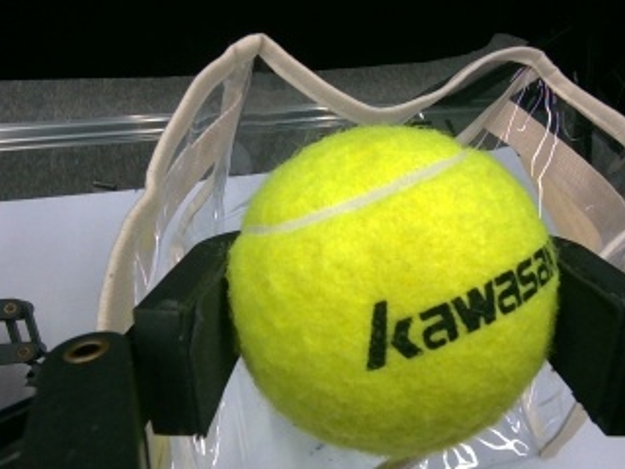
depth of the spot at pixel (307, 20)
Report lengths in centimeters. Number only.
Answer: 108.8
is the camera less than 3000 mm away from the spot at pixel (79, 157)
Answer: Yep.
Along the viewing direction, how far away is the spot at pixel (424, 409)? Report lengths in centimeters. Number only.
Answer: 7.0
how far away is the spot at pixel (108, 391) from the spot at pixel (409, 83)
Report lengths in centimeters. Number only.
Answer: 134.3
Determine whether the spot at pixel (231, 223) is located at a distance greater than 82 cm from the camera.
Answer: Nope.
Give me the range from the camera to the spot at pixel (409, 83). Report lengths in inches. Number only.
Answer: 50.0
